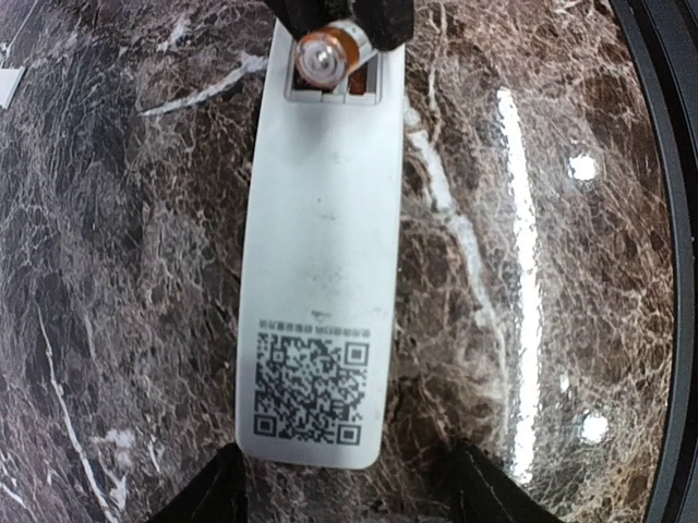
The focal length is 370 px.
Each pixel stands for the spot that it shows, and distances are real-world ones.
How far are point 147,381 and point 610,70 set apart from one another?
0.19 m

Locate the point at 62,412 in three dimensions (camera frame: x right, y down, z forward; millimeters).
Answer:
(-121, 65, 123)

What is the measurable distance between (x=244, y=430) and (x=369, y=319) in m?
0.04

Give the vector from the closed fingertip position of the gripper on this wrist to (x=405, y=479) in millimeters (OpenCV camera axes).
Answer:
(17, 10, 5)

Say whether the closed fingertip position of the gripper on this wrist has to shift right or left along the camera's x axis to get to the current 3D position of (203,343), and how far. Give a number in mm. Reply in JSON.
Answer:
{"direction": "left", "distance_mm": 46}

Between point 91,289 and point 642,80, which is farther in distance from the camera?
point 91,289

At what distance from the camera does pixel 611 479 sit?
0.08 m

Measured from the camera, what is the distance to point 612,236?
9.0 cm

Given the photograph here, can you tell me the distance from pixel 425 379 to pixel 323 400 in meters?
0.03

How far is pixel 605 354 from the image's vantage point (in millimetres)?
88

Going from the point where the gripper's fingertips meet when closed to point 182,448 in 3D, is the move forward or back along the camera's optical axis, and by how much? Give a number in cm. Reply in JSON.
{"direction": "forward", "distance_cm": 1.9}

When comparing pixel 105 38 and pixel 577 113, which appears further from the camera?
pixel 105 38

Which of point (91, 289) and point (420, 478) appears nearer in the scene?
point (420, 478)

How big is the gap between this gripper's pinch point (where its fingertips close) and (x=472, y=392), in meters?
0.04

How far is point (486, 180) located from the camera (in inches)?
3.85

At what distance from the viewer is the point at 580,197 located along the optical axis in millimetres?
92

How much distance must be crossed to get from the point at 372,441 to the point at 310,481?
0.04 meters

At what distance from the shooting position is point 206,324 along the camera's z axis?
111 mm

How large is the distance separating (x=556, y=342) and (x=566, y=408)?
0.068 ft

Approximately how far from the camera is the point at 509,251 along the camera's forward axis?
3.77 inches

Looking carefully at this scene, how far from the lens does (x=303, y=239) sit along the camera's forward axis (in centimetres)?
8.5

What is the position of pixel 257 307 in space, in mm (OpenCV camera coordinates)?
(-19, 10, 86)

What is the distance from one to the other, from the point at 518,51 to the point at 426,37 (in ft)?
0.10

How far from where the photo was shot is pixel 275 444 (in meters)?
0.08

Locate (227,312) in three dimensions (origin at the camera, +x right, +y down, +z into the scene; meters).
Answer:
(-0.034, 0.015, 0.110)
